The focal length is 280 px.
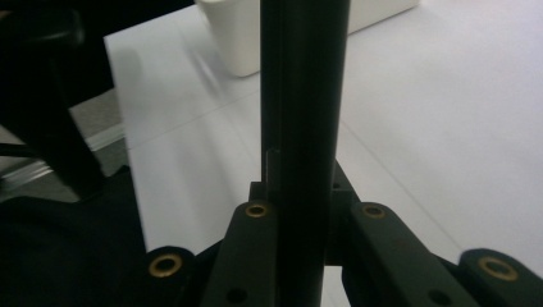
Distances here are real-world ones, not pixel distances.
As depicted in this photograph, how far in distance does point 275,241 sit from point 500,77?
314mm

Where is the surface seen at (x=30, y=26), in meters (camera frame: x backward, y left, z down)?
(-0.282, 0.245, -0.130)

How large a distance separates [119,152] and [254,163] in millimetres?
1157

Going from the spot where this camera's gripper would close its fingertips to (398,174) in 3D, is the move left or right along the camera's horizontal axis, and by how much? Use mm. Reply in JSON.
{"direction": "right", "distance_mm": 94}

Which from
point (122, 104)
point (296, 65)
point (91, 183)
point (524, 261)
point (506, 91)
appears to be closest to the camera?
point (296, 65)

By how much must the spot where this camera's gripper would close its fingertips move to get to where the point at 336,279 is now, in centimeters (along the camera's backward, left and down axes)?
(-7.5, -3.5, 7.9)

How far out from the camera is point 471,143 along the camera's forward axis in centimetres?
23.0

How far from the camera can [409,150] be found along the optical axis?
23.5 cm

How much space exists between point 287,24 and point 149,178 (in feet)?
0.793

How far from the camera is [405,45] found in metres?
0.315

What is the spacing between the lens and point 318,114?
61 mm

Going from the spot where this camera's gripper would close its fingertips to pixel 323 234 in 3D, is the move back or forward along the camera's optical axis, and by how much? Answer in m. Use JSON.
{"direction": "back", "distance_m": 0.039}

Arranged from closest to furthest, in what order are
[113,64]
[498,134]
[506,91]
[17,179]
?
[498,134]
[506,91]
[113,64]
[17,179]

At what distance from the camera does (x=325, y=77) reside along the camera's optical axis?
0.193 feet

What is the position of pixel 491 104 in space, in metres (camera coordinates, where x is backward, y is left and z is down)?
(-0.250, -0.199, -0.044)

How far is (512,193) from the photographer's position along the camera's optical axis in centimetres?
20.1

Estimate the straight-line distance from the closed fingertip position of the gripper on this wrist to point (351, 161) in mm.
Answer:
140

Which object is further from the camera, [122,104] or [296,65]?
[122,104]

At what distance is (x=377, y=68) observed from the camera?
300 millimetres

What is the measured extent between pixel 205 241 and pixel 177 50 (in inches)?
10.80

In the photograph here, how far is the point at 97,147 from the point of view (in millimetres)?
1251

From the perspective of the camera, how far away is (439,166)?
22.2 centimetres

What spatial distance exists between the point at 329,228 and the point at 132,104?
0.319 m

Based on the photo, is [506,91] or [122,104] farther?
[122,104]

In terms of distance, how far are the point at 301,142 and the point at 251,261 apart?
2.8 cm

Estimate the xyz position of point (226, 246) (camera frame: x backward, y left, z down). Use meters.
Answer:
(-0.061, 0.010, 0.020)
